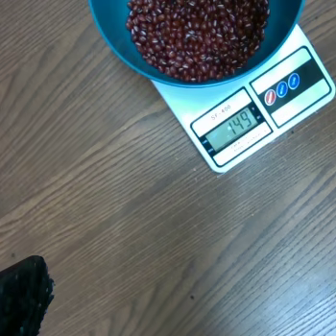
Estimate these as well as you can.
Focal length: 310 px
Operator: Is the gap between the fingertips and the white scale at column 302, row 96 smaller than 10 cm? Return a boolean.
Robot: False
